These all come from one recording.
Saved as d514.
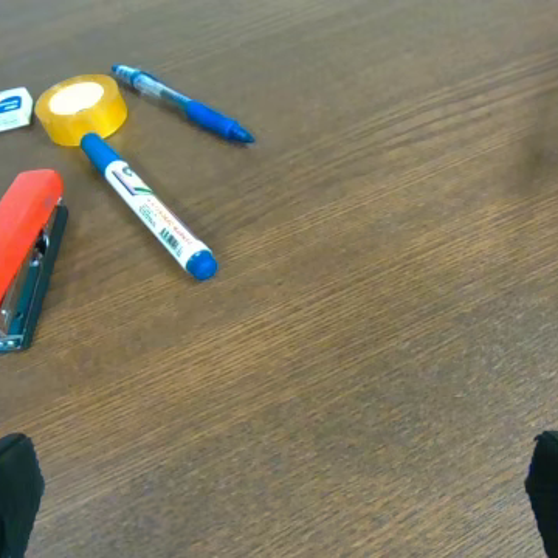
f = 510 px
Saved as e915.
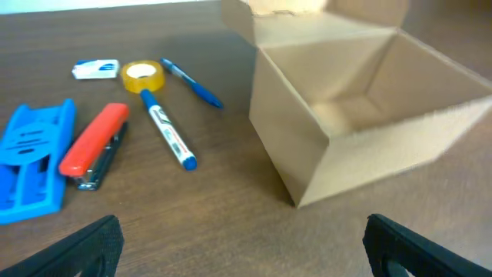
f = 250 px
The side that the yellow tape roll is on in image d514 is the left.
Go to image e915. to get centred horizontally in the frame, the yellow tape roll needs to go right.
